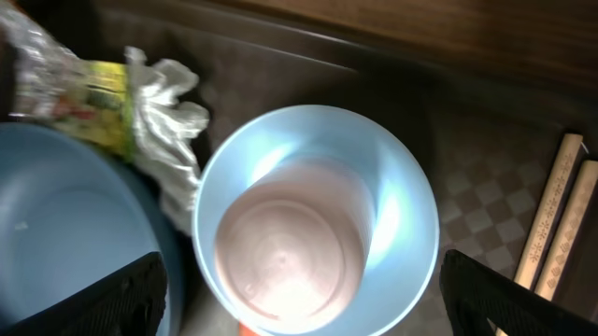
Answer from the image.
I need the actual distance from the spot at pixel (438, 155) to the spot at pixel (62, 293), not the on-screen one. I need it in centimetres.
=> approximately 28.7 cm
Please compare the spot at pixel (62, 105) and the spot at pixel (399, 160) and say which is nearer to the camera.
=> the spot at pixel (399, 160)
What's the distance to the spot at pixel (62, 293) from the camera position in centimetres?
=> approximately 22.9 cm
40 cm — is the spot at pixel (402, 129) closer than that to the camera? (Y/N)
=> Y
How far off is the spot at pixel (154, 53) from whoever took this picture in centimetres?
=> approximately 21.0 cm
